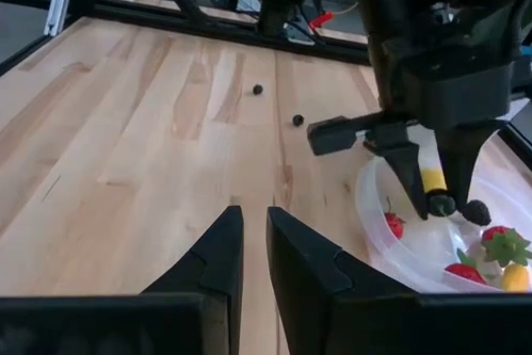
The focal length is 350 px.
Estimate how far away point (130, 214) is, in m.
0.312
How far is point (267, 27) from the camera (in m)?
0.655
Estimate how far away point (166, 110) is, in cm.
45.0
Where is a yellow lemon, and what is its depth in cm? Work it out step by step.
Position in the image: (516, 275)
Endpoints: (502, 277), (529, 277)
Span in the image = 529 - 502 = 27 px
True span ≈ 2.1 cm
Depth = focal length · true span / span in the image = 350 · 2.1 / 27 = 27.2 cm
